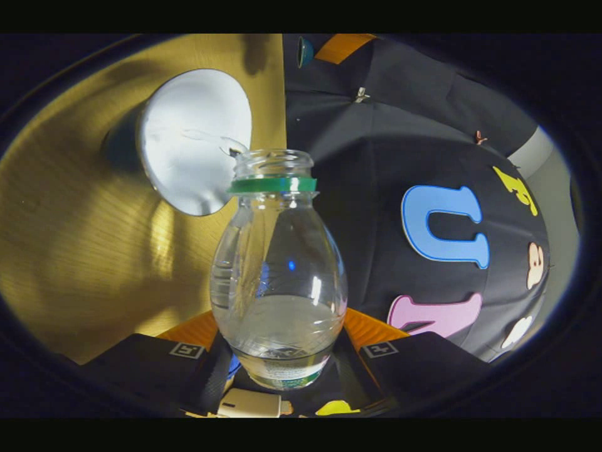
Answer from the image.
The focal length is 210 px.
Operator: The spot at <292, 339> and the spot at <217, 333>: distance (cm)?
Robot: 4.4 cm
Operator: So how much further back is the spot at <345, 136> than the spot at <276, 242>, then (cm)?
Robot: 48.7 cm
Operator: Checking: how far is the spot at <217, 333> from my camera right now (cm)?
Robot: 8.6 cm
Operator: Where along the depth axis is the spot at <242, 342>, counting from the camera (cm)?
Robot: 7.5 cm
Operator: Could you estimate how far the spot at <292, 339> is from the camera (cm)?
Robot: 7.5 cm
